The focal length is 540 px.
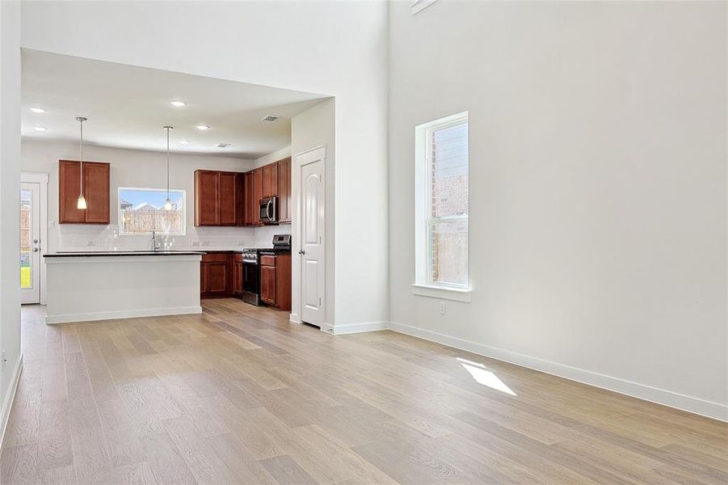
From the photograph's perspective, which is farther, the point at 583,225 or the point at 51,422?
the point at 583,225

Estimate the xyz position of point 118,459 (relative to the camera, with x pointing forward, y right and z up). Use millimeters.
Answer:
(2547, -1158, -1023)

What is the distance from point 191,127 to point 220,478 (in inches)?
238

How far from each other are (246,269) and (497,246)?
5.40 meters

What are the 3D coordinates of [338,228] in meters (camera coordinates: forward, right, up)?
(5.94, -0.28, 0.16)

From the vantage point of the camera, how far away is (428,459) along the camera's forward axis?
2.55m

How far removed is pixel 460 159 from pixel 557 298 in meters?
1.76

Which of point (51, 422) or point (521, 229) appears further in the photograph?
point (521, 229)

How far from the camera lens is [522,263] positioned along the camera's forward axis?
4441 mm

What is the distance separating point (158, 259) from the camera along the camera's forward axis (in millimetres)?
7426

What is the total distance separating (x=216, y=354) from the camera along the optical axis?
16.0 feet

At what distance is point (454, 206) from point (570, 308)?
1665 millimetres

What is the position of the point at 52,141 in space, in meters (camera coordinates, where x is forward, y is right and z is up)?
(8.73, -5.03, 1.63)

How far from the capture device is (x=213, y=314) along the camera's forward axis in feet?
24.6

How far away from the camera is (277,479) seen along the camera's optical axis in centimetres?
232

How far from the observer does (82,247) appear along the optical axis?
9.14 metres

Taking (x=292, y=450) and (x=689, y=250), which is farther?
(x=689, y=250)

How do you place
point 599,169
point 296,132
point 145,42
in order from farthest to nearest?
point 296,132, point 145,42, point 599,169

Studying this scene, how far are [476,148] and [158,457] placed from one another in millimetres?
3598

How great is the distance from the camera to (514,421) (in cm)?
307

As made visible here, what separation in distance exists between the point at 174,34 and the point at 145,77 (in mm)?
508

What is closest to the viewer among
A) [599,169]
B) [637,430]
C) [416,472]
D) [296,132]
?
[416,472]

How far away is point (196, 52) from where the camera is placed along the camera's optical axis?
507cm
